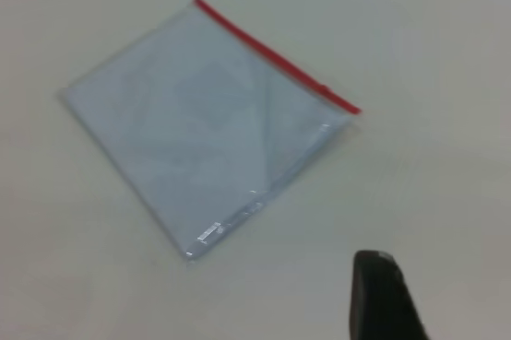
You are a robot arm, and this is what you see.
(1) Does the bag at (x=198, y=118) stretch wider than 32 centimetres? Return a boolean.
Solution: False
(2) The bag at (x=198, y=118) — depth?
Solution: About 64.6 centimetres
